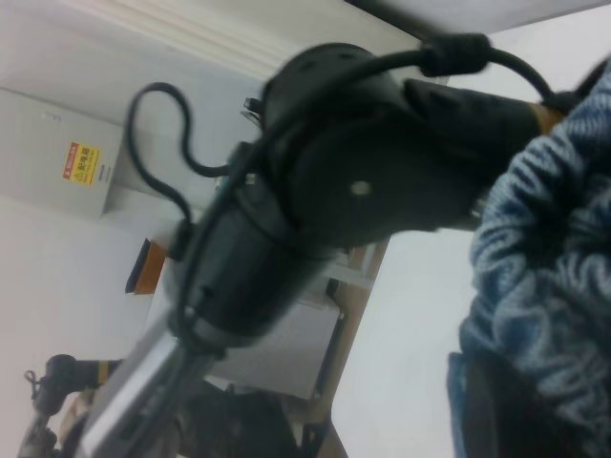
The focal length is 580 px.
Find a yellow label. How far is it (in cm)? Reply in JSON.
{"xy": [84, 162], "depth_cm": 293.3}
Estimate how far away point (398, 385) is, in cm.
73.1
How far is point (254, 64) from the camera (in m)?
0.829
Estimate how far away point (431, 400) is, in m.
0.650
